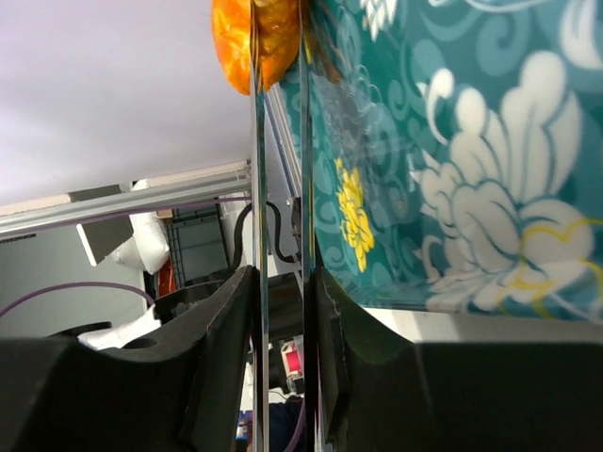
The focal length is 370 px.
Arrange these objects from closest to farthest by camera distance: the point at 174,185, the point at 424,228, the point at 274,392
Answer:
the point at 424,228, the point at 174,185, the point at 274,392

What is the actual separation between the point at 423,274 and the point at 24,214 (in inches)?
27.93

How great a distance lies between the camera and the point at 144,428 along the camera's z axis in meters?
0.049

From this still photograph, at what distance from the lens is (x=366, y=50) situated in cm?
14.2

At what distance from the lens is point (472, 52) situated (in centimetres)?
8.7

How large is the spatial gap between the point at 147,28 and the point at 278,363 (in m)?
0.807

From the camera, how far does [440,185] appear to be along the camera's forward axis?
114mm

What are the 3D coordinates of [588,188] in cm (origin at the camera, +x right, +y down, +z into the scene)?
(5.2, -0.8, 6.7)

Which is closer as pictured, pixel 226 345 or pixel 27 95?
pixel 226 345

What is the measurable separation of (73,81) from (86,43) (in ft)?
0.193

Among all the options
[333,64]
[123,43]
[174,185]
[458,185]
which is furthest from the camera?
[174,185]

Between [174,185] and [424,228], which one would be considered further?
[174,185]

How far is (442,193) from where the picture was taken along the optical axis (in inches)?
4.49

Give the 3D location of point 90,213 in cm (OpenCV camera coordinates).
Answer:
(-36.3, -3.2, 63.1)

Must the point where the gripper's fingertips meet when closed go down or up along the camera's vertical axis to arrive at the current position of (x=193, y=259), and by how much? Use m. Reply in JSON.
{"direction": "down", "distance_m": 0.154}

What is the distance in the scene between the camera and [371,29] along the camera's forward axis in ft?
0.442

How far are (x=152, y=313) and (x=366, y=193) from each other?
10.85 inches

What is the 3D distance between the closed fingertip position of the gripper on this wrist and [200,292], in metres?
0.193

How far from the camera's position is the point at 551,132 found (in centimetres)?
7.1

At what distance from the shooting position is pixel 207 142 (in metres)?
0.614

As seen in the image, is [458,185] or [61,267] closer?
[458,185]

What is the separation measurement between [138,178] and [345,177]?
54.1 cm

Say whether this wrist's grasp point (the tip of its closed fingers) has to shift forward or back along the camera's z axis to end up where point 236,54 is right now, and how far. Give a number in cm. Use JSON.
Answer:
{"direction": "forward", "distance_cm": 7.0}

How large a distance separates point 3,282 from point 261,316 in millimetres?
2891

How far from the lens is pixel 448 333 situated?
133 millimetres

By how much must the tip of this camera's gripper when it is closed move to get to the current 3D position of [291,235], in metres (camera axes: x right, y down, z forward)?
(-0.005, -0.012, 0.262)

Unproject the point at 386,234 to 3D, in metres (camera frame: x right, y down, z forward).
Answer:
(0.038, 0.002, 0.167)
